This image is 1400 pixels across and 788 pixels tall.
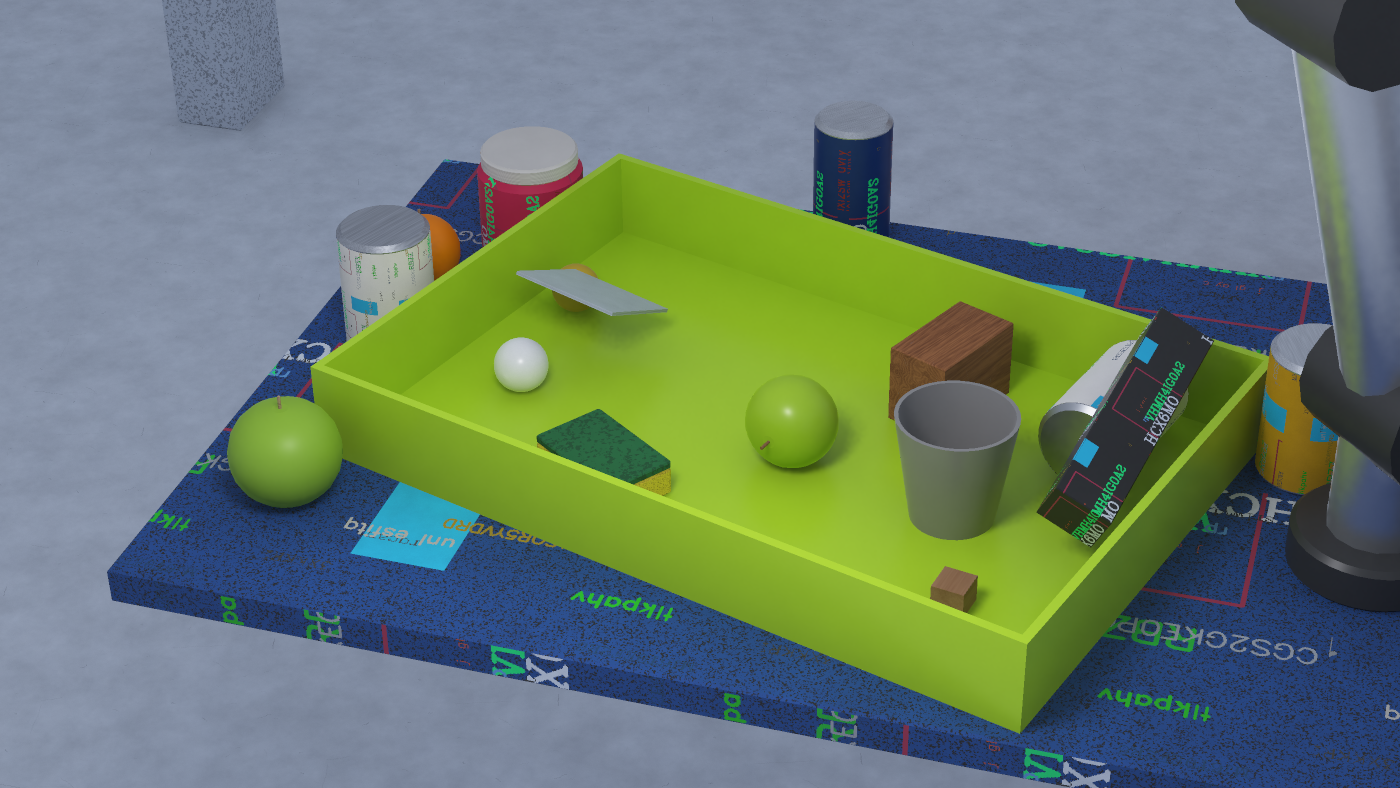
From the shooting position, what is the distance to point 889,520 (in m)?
1.850

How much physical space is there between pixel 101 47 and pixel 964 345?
2.913m

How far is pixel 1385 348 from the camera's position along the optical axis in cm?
165.5

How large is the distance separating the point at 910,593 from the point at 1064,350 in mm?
399

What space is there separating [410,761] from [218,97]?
1.634 metres

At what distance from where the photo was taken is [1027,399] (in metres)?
1.980

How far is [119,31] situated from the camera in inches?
178.81

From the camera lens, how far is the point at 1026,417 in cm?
195.9

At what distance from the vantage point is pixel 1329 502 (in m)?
1.780

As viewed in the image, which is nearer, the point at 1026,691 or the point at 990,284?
the point at 1026,691

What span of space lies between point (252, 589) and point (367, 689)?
124.9 cm

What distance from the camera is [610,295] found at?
2014 mm

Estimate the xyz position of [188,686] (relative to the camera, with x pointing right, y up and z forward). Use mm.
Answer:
(-611, -349, 3030)

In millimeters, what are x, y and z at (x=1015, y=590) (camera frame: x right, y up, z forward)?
(221, -138, 1780)

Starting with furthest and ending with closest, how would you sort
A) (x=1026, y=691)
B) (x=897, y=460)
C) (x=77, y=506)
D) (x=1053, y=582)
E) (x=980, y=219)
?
(x=980, y=219)
(x=77, y=506)
(x=897, y=460)
(x=1053, y=582)
(x=1026, y=691)

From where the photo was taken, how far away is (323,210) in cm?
399.1

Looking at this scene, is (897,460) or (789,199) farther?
(789,199)
